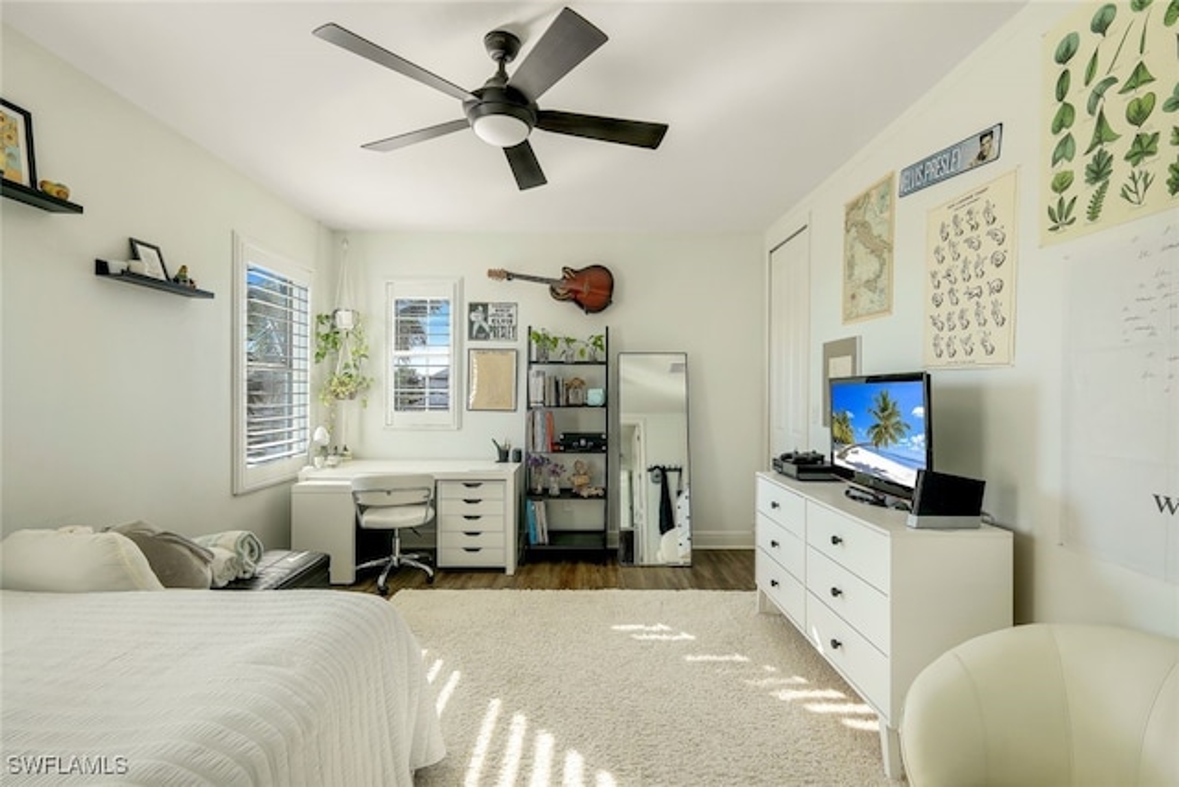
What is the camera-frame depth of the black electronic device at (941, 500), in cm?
171.5
